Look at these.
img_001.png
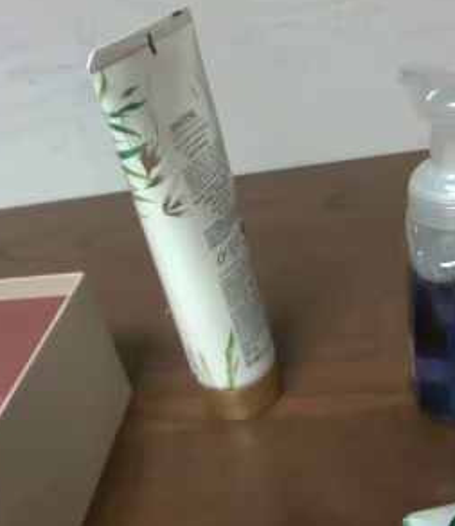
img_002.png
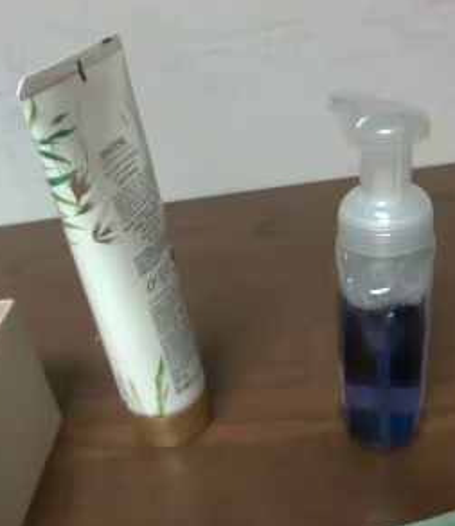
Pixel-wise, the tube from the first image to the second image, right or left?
left
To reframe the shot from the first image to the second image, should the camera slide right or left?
right
